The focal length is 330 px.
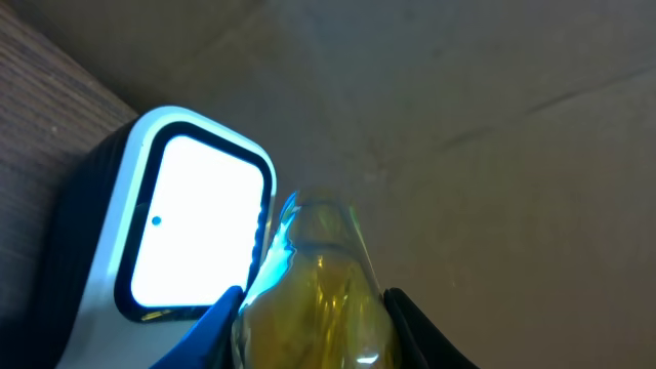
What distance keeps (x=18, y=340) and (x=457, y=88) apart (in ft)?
0.828

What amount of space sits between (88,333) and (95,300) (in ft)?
0.034

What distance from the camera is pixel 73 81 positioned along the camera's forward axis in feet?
0.648

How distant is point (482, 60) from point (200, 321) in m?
0.193

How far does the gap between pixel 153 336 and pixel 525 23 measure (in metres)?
0.226

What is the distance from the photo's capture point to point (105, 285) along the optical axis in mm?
114

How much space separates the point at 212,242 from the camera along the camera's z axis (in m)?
0.154

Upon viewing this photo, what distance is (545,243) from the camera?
0.298 meters

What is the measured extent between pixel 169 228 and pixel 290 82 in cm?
11.8

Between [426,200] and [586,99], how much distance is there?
12.4cm

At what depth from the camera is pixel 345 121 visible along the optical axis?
0.227m

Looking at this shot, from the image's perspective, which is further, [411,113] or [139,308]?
[411,113]

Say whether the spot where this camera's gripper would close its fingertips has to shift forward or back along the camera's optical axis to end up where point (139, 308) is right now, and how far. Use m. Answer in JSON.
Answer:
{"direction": "forward", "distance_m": 0.027}

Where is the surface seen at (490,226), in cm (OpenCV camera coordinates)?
(14.4, 3.8, 28.9)

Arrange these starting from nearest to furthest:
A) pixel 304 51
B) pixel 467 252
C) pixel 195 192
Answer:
pixel 195 192
pixel 304 51
pixel 467 252

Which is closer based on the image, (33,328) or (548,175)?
(33,328)

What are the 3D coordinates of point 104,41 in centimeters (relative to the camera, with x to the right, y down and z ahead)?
(-13.4, -8.6, 20.0)

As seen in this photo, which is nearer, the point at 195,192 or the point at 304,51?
the point at 195,192

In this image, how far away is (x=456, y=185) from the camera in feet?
0.848

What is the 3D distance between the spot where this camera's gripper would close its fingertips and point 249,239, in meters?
0.087

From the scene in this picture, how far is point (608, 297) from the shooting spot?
34.6 cm

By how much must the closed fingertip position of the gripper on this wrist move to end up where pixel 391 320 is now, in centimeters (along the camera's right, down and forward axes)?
(1.7, -0.1, -1.3)

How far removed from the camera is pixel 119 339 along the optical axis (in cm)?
11.6

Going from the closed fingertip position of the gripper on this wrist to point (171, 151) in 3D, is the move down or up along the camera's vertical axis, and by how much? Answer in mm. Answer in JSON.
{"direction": "up", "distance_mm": 48}

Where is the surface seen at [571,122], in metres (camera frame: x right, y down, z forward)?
(0.157, -0.039, 0.210)

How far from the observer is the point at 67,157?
0.591 ft

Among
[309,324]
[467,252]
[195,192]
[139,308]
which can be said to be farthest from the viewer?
[467,252]
